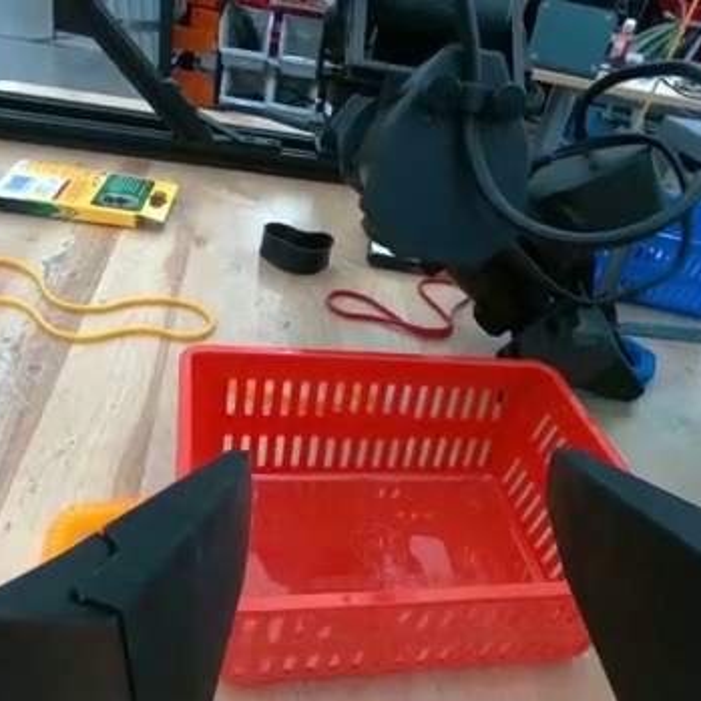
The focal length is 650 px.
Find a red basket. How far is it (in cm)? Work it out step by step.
Location: (404, 571)
Edges: (389, 670), (403, 357)
Size in pixels = sqrt((403 - 389)**2 + (670 - 357)**2) = 313 px
Real size ~ 11.5 cm
Depth = focal length * real size / size in pixels = 650 * 11.5 / 313 = 23.9 cm
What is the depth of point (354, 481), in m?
0.279
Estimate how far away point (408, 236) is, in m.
0.239
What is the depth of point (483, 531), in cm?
26.7
